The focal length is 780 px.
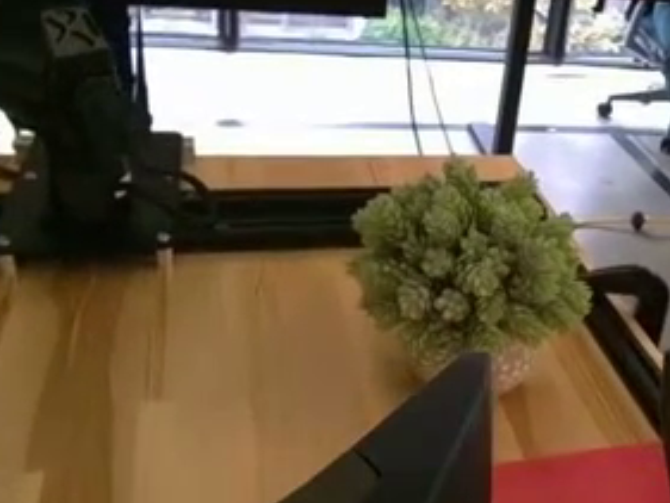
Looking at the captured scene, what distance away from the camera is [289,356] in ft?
1.799

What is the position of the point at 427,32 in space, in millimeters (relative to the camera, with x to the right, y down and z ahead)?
(445, -1032, 3631)

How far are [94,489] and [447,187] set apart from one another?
0.840 ft

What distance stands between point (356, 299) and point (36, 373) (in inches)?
8.54

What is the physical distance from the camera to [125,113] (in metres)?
0.600

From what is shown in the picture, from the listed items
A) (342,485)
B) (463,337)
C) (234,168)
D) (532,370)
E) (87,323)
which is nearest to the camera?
(342,485)

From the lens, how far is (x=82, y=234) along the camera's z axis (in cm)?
64.0

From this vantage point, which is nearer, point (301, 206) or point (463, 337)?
point (463, 337)

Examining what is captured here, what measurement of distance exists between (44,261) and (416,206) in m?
0.310

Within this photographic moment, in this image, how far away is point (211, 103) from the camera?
10.128ft

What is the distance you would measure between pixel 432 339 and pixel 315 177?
1.092 feet

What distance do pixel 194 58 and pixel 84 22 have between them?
3054 millimetres

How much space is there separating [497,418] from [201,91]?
9.309ft

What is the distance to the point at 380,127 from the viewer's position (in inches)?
117.79

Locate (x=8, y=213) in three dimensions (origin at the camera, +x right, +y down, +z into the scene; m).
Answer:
(-0.241, -0.029, 0.657)

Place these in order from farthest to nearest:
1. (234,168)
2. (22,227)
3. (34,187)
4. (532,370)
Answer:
1. (234,168)
2. (34,187)
3. (22,227)
4. (532,370)

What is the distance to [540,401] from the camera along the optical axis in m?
0.509

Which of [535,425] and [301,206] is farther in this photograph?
[301,206]

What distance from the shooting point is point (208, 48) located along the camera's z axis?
3.617 meters

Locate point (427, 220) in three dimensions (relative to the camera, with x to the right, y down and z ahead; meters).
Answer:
(0.056, -0.018, 0.456)

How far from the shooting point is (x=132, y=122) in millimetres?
614

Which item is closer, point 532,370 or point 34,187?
point 532,370

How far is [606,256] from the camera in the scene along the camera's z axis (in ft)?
7.647
